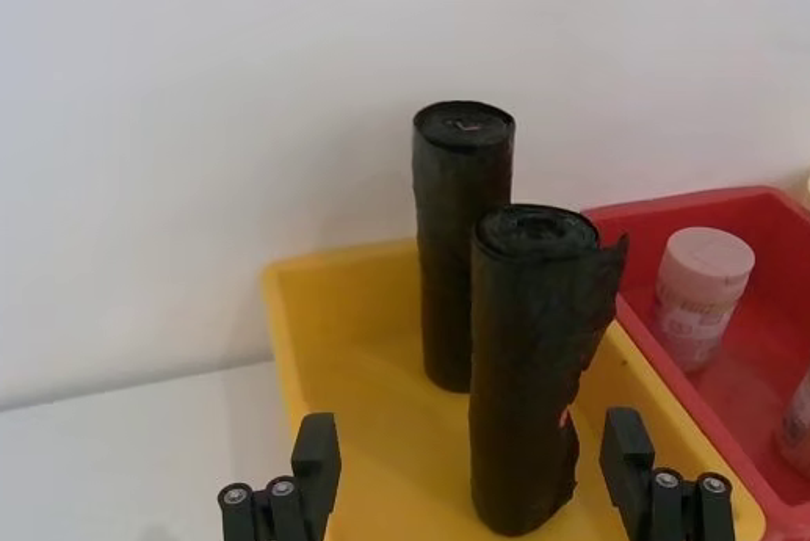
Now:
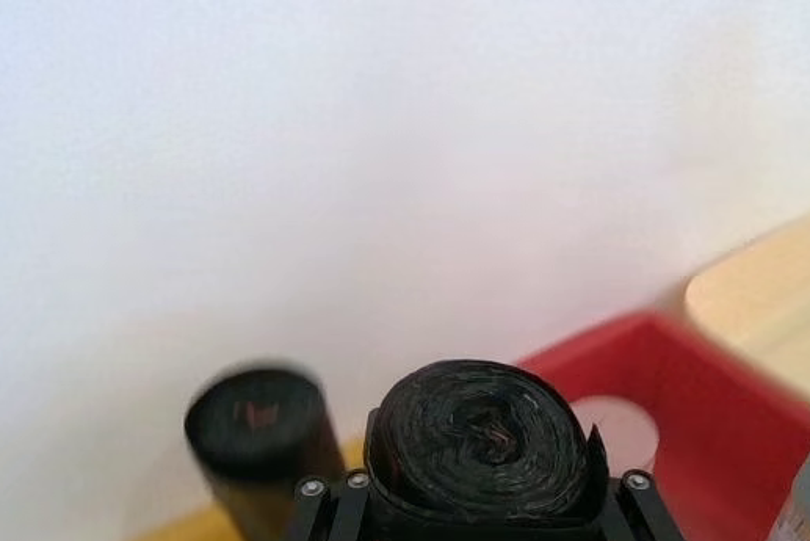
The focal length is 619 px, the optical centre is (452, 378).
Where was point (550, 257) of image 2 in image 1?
[696, 106]
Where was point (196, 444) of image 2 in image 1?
[420, 129]
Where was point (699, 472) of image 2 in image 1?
[782, 333]
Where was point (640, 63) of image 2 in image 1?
out of view
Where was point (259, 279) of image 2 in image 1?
[472, 48]
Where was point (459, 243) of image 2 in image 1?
[626, 66]
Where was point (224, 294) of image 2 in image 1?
[446, 51]
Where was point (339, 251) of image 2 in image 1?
[534, 42]
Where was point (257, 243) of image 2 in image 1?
[479, 16]
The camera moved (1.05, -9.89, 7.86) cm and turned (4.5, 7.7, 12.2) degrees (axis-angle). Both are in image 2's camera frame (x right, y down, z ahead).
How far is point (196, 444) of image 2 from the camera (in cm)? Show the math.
Match in image 1: (420, 129)
Lens distortion: small
Without the rotation = (420, 129) rotated by (-4.5, -7.7, -12.2) degrees = (291, 200)
Parallax in y = 200 − 444 = -244 px
Pixels from centre = 200 − 378 = -178 px
Depth = (focal length × move down − pixels from centre × move ahead) / parallax = (619 × (-9.89) − (-178) × 7.86) / (-244) = (-6121.91 − (-1399.08)) / (-244) = -4722.83 / (-244) = 19.4 cm
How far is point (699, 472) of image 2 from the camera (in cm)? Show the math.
Match in image 1: (782, 333)
Lens distortion: small
Without the rotation = (782, 333) rotated by (-4.5, -7.7, -12.2) degrees = (670, 327)
Parallax in y = 327 − 472 = -145 px
Pixels from centre = 327 − 378 = -51 px
Depth = (focal length × move down − pixels from centre × move ahead) / parallax = (619 × (-9.89) − (-51) × 7.86) / (-145) = (-6121.91 − (-400.86)) / (-145) = -5721.05 / (-145) = 39.5 cm
